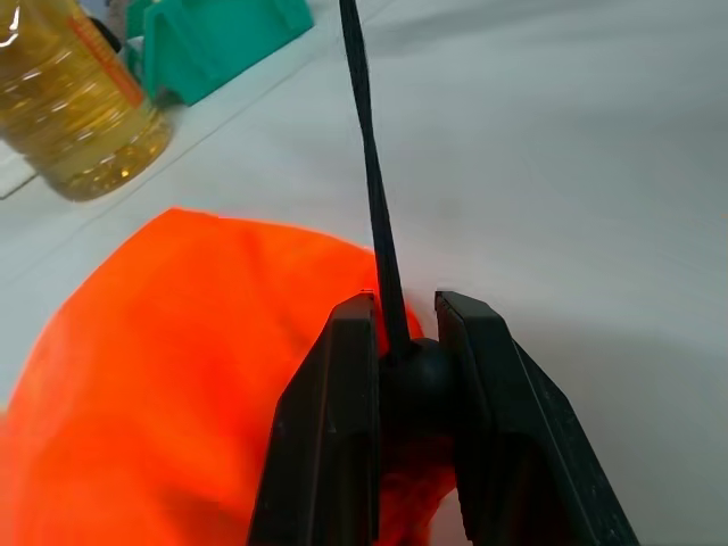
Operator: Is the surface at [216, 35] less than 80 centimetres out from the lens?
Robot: yes
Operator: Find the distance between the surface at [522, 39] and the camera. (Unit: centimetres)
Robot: 24.1 centimetres
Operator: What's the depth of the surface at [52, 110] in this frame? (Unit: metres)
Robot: 0.292 metres
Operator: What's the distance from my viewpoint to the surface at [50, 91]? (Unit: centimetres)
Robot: 28.6 centimetres
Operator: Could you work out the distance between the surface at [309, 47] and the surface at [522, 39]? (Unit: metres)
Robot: 0.200 metres
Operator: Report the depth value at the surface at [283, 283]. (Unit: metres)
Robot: 0.111 metres
